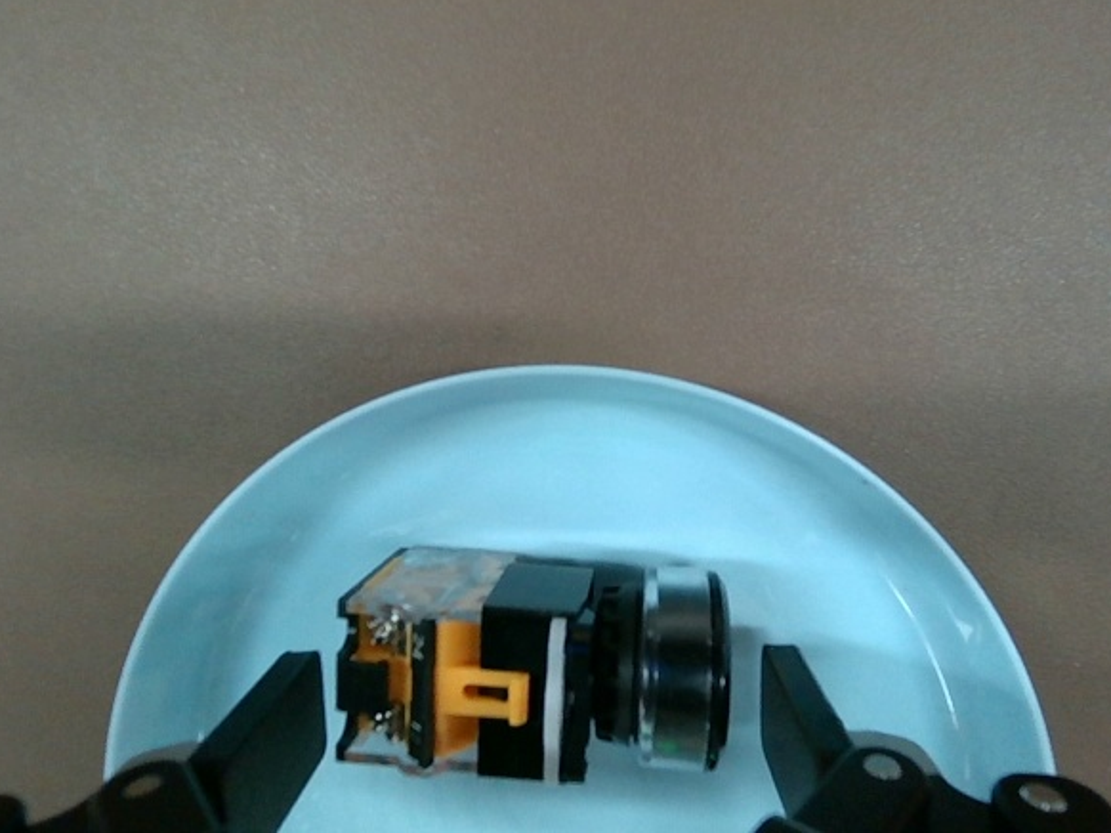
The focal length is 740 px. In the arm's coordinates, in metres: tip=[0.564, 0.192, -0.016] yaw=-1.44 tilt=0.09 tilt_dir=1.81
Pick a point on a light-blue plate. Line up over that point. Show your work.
Light-blue plate: pixel (550, 453)
Where the gripper would land: (547, 662)
Gap right in the image ≈ 0.002 m
Gap up in the image ≈ 0.048 m
Image right, in the arm's axes = (cos(yaw), sin(yaw)) = (cos(-1.44), sin(-1.44)) = (0.130, -0.991)
Image up, in the arm's axes = (-sin(yaw), cos(yaw)) = (0.991, 0.130)
Move = gap right · image right + gap up · image up = 0.002 · (0.130, -0.991) + 0.048 · (0.991, 0.130) = (0.048, 0.004) m
Target = tip + move = (0.564, 0.192) + (0.048, 0.004) = (0.612, 0.196) m
Distance to move = √(0.048² + 0.004²) = 0.048 m
Lined up before the move (within 0.02 m)? 0.048 ≥ 0.02, so no
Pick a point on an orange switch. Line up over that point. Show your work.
Orange switch: pixel (531, 671)
Where the gripper would land: (547, 662)
Gap right in the image ≈ 0.003 m
Gap up in the image ≈ 0.019 m
Image right, in the arm's axes = (cos(yaw), sin(yaw)) = (cos(-1.44), sin(-1.44)) = (0.130, -0.991)
Image up, in the arm's axes = (-sin(yaw), cos(yaw)) = (0.991, 0.130)
Move = gap right · image right + gap up · image up = 0.003 · (0.130, -0.991) + 0.019 · (0.991, 0.130) = (0.019, -0.001) m
Target = tip + move = (0.564, 0.192) + (0.019, -0.001) = (0.583, 0.191) m
Distance to move = √(0.019² + (-0.001)²) = 0.019 m
Lined up before the move (within 0.02 m)? 0.019 < 0.02, so yes
